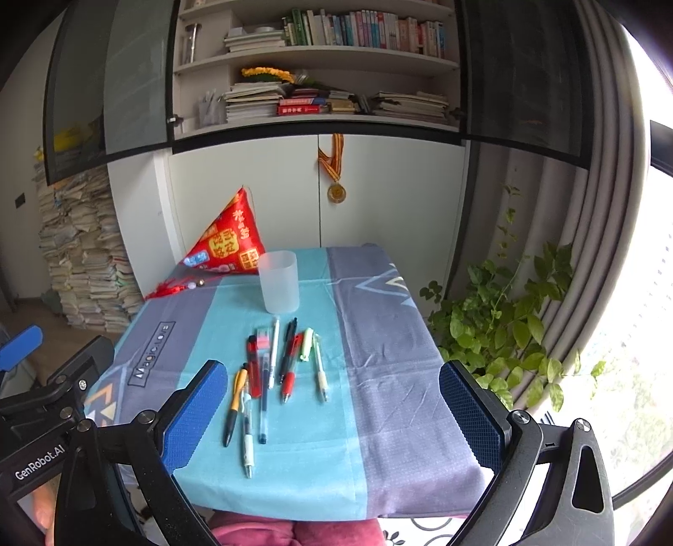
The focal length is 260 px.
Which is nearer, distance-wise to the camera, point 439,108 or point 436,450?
point 436,450

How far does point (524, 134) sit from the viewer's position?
472mm

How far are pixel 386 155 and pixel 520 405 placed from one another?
3.047 feet

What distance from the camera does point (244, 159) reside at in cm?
72.6

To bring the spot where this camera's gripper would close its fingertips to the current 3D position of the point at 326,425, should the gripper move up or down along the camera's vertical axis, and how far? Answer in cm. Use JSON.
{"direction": "down", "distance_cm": 13.2}

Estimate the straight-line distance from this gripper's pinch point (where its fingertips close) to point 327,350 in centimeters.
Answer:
27.0

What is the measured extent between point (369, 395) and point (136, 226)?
944 millimetres

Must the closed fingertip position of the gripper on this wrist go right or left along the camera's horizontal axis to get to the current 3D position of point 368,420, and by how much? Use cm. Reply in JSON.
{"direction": "right", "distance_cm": 4.1}

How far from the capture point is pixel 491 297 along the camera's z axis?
0.552m

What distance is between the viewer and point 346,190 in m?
0.817

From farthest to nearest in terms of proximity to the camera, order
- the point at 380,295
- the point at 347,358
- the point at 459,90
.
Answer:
1. the point at 459,90
2. the point at 380,295
3. the point at 347,358

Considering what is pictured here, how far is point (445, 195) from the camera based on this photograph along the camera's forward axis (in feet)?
2.780

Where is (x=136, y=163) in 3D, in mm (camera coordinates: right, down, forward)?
(-664, -416, 605)

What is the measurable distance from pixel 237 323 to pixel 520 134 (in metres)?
0.850

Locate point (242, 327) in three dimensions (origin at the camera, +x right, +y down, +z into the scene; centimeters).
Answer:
(-15.9, 7.2, 43.1)

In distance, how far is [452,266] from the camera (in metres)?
1.024

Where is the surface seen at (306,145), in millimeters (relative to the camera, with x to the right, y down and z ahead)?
(-85, -445, 724)

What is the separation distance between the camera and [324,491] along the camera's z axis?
0.689 feet

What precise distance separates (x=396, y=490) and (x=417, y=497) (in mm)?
37

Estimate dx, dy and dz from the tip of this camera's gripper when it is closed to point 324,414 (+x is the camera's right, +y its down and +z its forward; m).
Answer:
(-0.012, 0.123, 0.167)

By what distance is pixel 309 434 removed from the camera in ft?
0.891

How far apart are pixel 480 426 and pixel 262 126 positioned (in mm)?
881

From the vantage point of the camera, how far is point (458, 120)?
0.713 metres

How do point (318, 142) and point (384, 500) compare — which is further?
point (318, 142)

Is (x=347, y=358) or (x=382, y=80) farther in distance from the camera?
(x=382, y=80)

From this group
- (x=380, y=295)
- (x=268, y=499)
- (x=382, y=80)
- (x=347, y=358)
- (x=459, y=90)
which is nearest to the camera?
(x=268, y=499)

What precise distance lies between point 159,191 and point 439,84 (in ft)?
3.744
